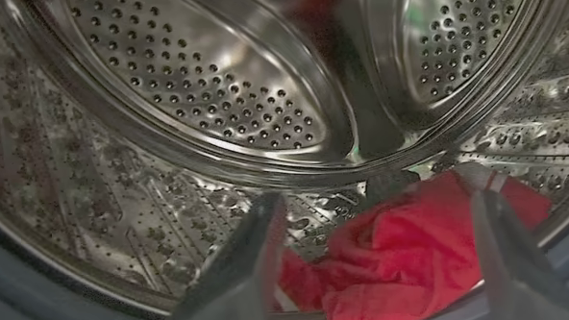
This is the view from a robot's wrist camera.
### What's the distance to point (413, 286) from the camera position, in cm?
28 centimeters.

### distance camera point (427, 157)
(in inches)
Around 22 inches.

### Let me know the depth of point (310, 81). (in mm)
570 millimeters.

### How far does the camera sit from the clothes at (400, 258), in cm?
Roughly 30 centimeters.

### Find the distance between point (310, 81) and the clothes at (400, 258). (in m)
Roughly 0.31 meters in a straight line.

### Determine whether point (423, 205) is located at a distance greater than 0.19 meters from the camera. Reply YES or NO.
YES

